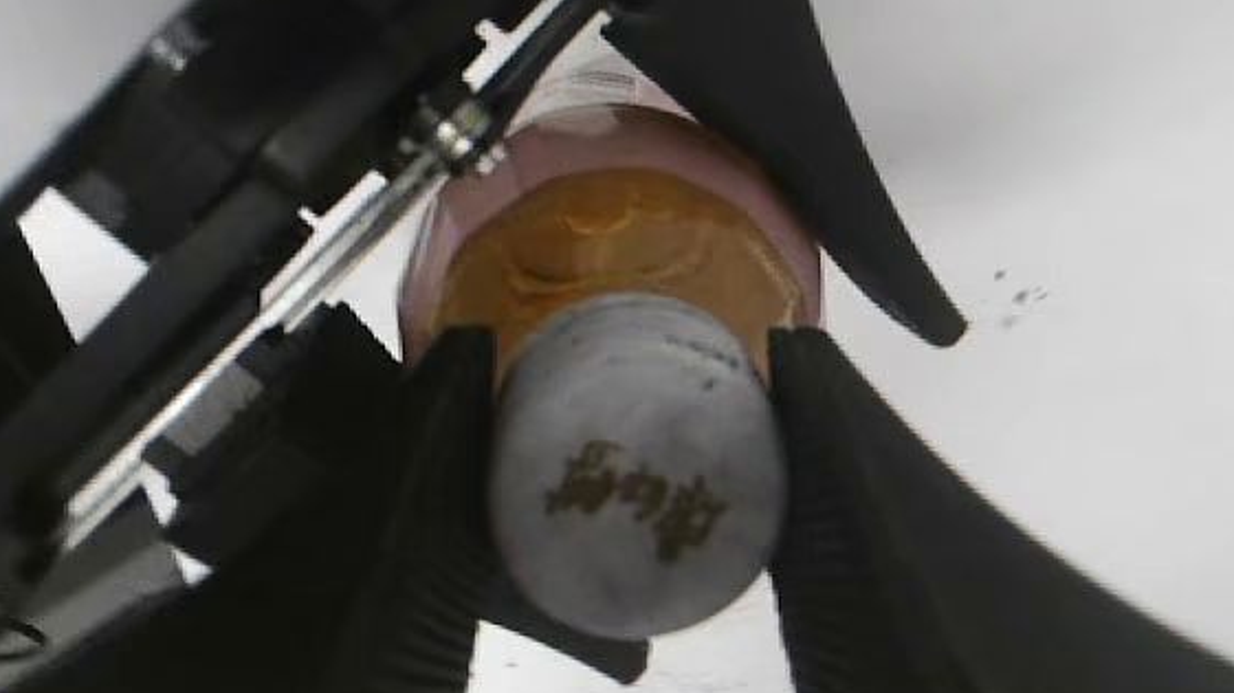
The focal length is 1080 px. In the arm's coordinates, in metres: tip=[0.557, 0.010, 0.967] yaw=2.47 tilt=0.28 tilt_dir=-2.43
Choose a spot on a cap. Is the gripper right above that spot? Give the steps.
Cap: at (636, 471)
Spot straight below the gripper: (637, 414)
Offset right in the picture: about -0.002 m
Offset up in the picture: about 0.005 m (measured parallel to the ground, though from here the point appears below the landing spot)
Picture right, in the arm's axes = (cos(yaw), sin(yaw)) = (cos(2.47), sin(2.47)) = (-0.783, 0.622)
Picture up, in the arm's axes = (-sin(yaw), cos(yaw)) = (-0.622, -0.783)
Move = offset right * picture right + offset up * picture up = -0.002 * (-0.783, 0.622) + 0.005 * (-0.622, -0.783) = (-0.002, -0.005) m
New position = tip + move = (0.557, 0.010) + (-0.002, -0.005) = (0.555, 0.005) m
Length of the move = sqrt((-0.002)^2 + (-0.005)^2) = 0.005 m
Lined up (within 0.02 m)? 0.005 < 0.02, so yes
